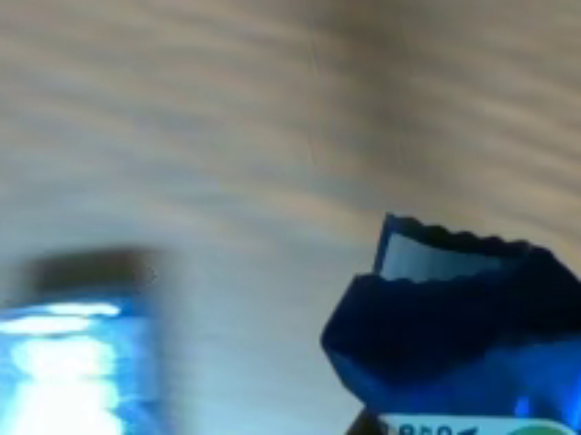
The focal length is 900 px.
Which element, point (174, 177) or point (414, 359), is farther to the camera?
point (174, 177)

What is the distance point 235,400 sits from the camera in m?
0.288

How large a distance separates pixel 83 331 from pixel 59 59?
0.078 metres

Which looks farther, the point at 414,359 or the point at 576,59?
the point at 576,59

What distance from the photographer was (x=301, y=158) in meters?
0.280

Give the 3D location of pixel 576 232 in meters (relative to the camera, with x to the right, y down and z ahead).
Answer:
(0.094, 0.006, 0.287)

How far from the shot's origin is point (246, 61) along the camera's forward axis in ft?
0.904

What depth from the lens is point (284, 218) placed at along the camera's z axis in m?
0.282

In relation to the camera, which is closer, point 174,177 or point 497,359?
point 497,359

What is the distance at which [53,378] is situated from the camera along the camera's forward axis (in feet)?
0.855

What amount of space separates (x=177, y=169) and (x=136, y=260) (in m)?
0.029

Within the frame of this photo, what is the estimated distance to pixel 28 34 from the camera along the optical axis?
27.2cm

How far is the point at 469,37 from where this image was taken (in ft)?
0.911

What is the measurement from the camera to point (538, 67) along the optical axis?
0.280 metres

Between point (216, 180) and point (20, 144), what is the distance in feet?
0.179

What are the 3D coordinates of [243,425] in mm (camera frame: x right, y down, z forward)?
(-13, 63, 289)

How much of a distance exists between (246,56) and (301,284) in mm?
72

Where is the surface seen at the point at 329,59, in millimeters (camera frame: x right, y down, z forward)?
(12, -49, 277)

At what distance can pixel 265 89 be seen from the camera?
0.908ft

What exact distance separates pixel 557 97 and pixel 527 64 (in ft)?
0.049
